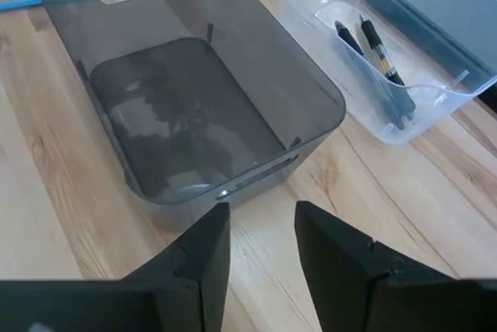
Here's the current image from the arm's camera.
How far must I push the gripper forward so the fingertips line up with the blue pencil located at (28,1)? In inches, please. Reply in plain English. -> The approach-axis offset between the TCP and the blue pencil located at (28,1) is 10.0 in.
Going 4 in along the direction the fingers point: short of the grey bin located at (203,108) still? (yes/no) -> Yes.
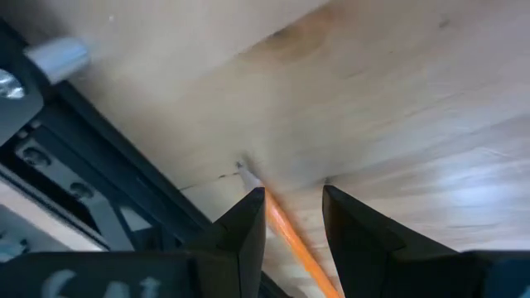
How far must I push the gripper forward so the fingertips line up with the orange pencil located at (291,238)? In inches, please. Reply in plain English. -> The approach-axis offset between the TCP and the orange pencil located at (291,238) is 0.6 in.
